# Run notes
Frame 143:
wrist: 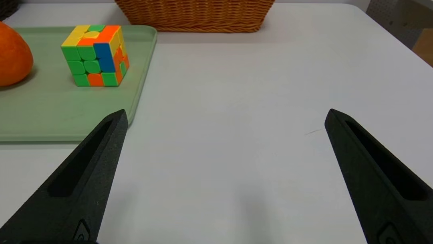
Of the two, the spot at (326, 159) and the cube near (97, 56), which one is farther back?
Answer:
cube near (97, 56)
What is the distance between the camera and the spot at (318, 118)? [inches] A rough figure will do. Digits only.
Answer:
11
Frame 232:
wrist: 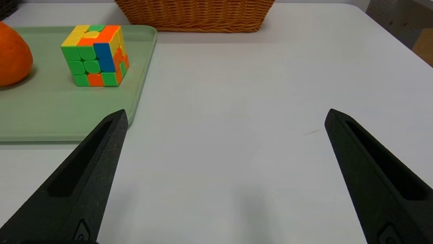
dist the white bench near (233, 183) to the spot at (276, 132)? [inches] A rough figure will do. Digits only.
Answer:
3
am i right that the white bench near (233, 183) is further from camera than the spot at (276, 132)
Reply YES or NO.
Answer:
NO
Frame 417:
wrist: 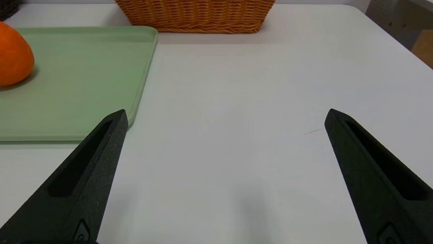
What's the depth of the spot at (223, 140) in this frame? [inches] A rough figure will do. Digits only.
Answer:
10
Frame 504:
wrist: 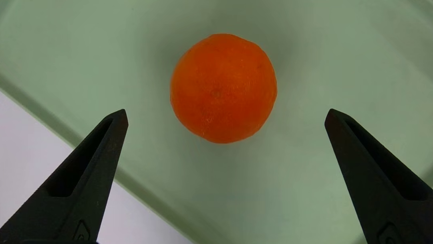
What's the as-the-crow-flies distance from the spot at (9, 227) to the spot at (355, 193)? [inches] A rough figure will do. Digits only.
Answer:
4
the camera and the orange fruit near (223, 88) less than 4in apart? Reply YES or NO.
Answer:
NO
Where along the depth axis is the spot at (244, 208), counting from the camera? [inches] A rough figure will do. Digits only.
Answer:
9
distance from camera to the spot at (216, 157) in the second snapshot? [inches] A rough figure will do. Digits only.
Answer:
10
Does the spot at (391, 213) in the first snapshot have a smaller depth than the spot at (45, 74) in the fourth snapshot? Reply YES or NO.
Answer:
YES
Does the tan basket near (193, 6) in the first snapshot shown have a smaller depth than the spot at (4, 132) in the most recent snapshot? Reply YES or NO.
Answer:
NO
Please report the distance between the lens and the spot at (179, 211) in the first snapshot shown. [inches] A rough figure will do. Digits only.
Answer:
8
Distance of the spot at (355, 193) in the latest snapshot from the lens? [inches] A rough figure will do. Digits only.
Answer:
4
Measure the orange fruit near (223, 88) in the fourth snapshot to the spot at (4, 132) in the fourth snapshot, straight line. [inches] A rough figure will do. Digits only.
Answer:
9
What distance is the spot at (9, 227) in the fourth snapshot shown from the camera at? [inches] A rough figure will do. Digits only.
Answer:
2
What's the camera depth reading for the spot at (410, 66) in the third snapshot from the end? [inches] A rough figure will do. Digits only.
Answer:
15
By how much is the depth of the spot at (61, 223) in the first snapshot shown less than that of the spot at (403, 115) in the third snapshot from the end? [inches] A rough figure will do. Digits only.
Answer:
9
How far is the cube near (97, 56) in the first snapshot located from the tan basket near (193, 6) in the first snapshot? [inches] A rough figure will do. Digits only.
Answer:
7
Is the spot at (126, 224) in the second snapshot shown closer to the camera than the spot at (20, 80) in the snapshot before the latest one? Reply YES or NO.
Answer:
YES
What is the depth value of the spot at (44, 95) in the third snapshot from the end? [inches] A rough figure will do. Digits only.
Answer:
12
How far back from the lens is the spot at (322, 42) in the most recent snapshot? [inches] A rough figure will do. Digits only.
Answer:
9
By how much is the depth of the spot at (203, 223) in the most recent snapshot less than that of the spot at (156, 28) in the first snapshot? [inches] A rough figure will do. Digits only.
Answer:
8
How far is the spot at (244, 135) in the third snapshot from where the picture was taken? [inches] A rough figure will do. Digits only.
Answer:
11
